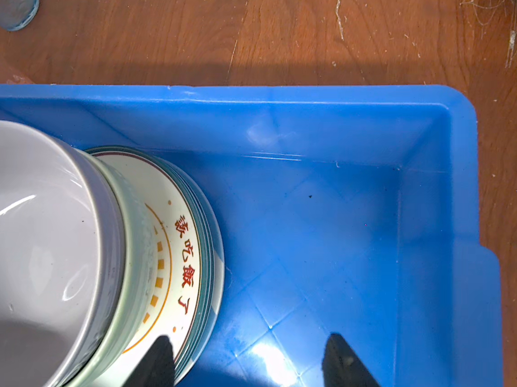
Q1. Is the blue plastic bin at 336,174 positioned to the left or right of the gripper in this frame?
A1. right

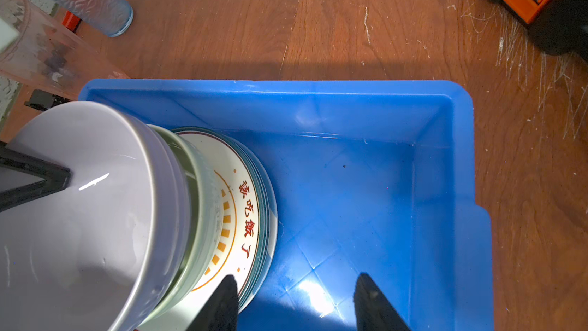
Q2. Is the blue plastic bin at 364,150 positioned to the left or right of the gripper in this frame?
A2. right

